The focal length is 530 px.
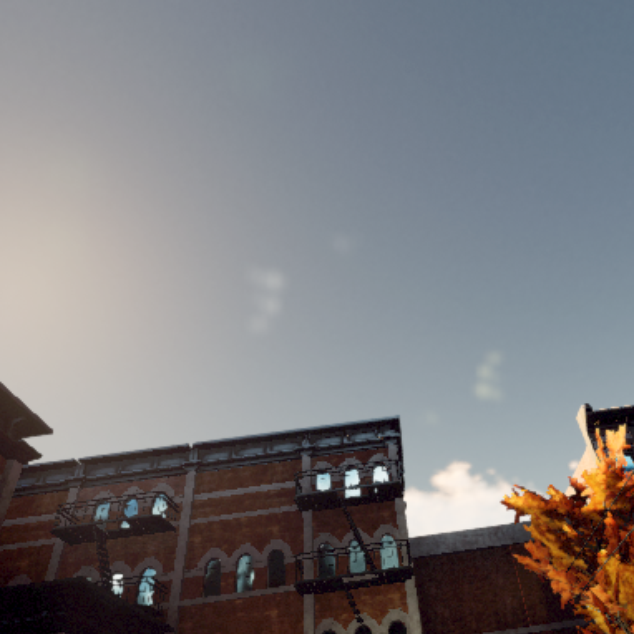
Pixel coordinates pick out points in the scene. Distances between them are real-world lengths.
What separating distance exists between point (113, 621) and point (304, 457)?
7254 millimetres

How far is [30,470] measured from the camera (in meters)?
20.2

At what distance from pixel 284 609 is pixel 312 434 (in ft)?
19.0

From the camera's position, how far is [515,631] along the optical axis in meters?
15.6

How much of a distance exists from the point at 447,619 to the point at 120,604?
994 centimetres

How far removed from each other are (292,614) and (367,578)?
2371 mm

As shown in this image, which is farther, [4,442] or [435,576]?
[435,576]

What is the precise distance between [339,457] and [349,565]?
3641 mm

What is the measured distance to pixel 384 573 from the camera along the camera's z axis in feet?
50.8

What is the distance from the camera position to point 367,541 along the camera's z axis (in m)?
16.3

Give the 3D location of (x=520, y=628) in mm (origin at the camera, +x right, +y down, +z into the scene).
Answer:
(6491, 9929, 15606)

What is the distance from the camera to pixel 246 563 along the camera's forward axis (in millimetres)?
16769

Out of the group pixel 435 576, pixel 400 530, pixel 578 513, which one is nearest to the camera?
pixel 578 513

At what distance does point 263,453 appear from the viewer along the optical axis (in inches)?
743

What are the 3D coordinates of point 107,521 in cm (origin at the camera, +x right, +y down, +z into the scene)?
(-621, 631, 1697)

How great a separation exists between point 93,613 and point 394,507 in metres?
8.67

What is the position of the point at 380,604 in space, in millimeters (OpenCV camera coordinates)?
(1937, 8468, 14998)

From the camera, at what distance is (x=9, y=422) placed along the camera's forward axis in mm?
12679

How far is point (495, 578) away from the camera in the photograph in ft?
55.7

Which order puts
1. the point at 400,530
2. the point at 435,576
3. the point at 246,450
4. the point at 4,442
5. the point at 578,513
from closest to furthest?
the point at 578,513, the point at 4,442, the point at 400,530, the point at 435,576, the point at 246,450

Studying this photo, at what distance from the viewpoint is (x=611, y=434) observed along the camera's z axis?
1124 centimetres

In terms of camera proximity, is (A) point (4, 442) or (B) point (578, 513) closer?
(B) point (578, 513)

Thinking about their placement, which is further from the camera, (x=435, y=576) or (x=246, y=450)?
(x=246, y=450)
